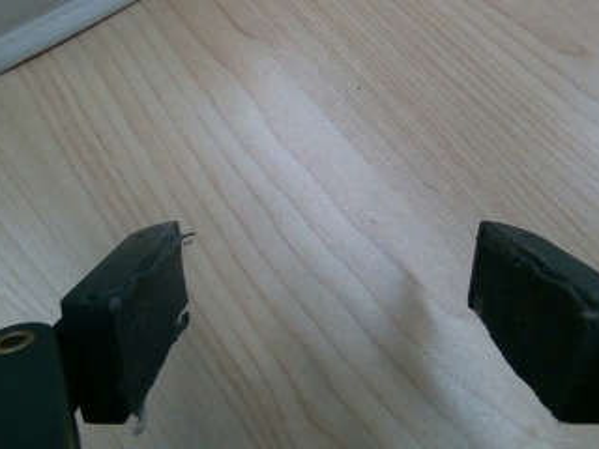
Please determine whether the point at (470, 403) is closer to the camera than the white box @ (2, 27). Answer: yes
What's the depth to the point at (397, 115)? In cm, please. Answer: 15.0 centimeters
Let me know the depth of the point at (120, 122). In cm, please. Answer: 15.0 centimeters
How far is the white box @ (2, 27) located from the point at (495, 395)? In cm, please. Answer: 21.1 centimeters
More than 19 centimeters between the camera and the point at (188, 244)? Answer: no
